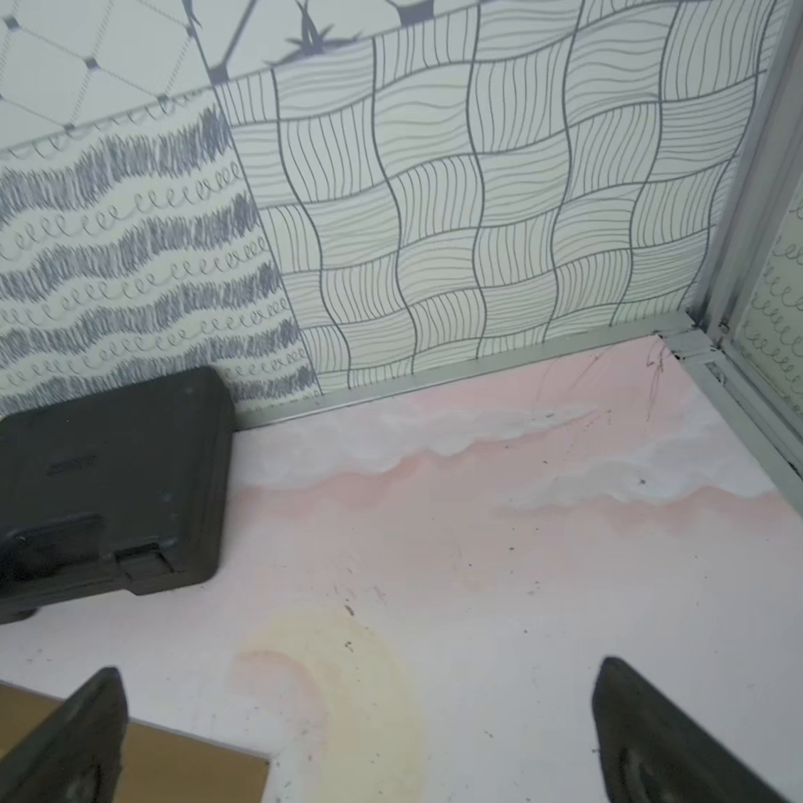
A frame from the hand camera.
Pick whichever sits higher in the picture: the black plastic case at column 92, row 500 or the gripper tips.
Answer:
the black plastic case at column 92, row 500
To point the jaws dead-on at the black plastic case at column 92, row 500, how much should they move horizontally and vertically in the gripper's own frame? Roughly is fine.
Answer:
0.21 meters to the left and 0.13 meters down
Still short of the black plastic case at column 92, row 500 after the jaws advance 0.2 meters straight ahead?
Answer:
yes
